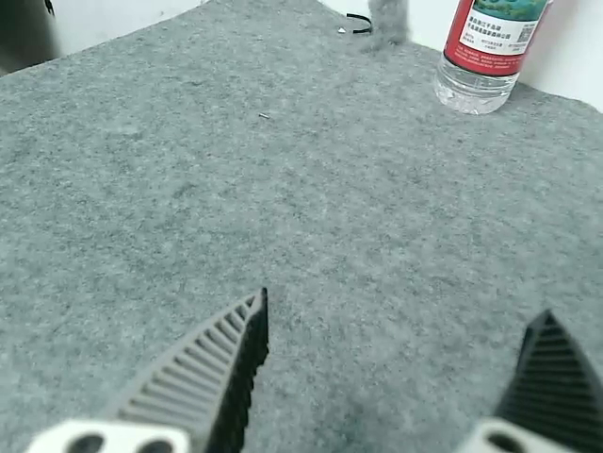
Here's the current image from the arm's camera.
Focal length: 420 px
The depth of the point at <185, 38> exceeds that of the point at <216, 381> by 315 mm.
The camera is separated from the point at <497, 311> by 225 mm.
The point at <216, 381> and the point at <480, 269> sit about 195 mm from each other.
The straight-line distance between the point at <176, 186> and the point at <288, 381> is 144 mm.
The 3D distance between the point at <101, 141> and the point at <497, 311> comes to 272 mm.
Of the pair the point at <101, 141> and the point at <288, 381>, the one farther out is the point at <101, 141>.
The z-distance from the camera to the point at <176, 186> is 271 mm.
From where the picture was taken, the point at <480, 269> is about 242 mm away.
